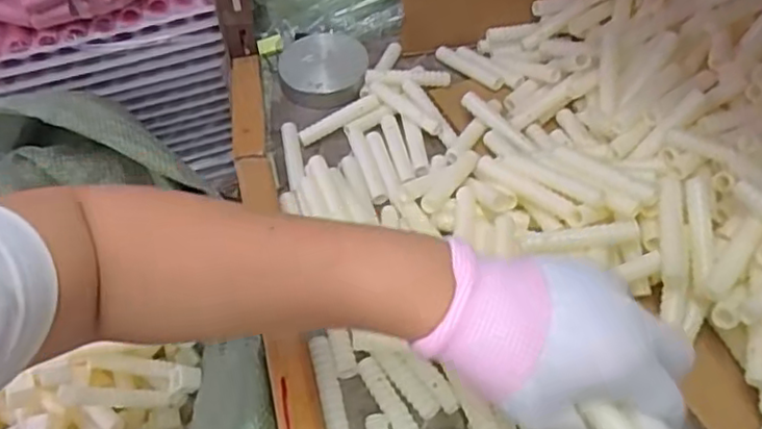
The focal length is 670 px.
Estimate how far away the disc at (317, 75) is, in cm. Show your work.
Edges: (277, 69), (367, 69)
Physical size ≈ 8.8 cm
Apparent size = 367 - 277 = 90 px
Distance from the camera = focal length · physical size / apparent size = 670 · 8.8 / 90 = 65.5 cm
